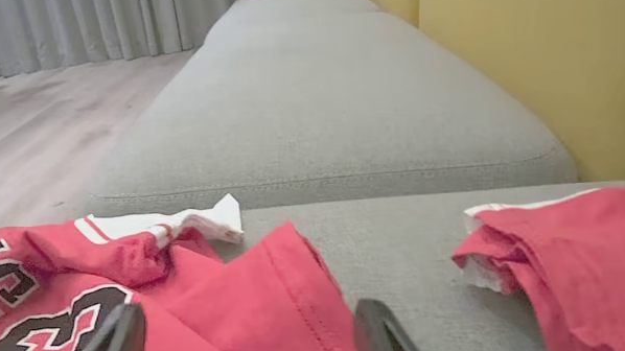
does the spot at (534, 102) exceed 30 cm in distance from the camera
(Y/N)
Y
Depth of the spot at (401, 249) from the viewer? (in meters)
Its depth is about 0.313 m.
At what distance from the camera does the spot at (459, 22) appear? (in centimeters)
Depth: 111.9 cm.
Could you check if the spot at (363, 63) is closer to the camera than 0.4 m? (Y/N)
N
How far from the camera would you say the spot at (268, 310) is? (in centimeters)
I'd estimate 20.8 cm.
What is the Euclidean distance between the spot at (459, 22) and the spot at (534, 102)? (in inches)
~17.2 in
